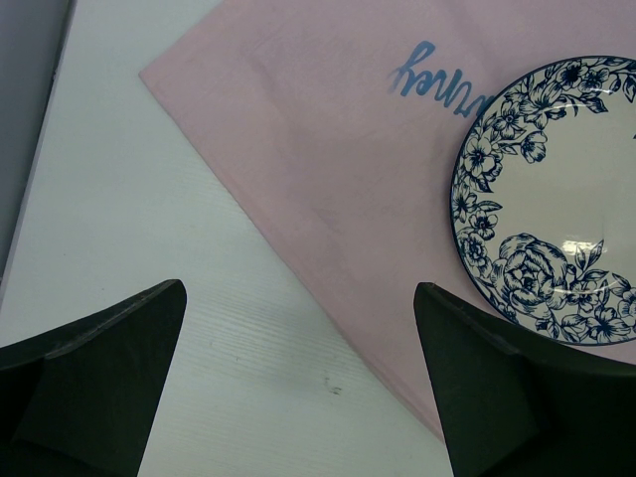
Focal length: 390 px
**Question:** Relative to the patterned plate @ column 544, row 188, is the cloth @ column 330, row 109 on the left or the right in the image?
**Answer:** left

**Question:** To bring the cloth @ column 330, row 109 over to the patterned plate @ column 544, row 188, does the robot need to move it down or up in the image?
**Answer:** down

